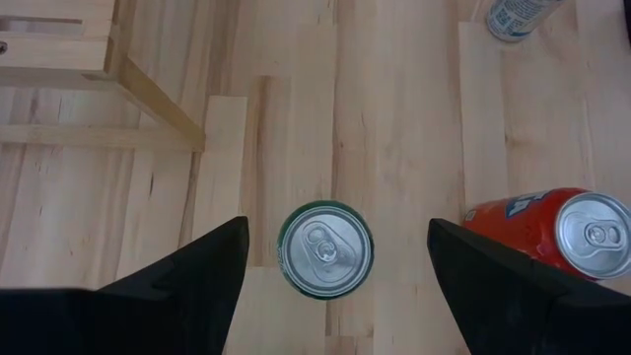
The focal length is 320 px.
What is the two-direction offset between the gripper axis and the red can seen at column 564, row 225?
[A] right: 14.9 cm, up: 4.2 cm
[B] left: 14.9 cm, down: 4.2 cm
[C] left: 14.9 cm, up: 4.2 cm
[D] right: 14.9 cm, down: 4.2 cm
[D] right: 14.9 cm, down: 4.2 cm
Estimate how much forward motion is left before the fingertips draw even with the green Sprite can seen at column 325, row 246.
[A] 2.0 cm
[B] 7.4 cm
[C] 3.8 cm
[B] 7.4 cm
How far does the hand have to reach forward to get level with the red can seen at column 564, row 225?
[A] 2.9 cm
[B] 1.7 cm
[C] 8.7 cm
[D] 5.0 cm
[C] 8.7 cm
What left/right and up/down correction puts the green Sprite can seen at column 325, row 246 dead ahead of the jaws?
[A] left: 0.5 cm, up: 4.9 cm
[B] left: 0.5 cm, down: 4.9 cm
[B] left: 0.5 cm, down: 4.9 cm
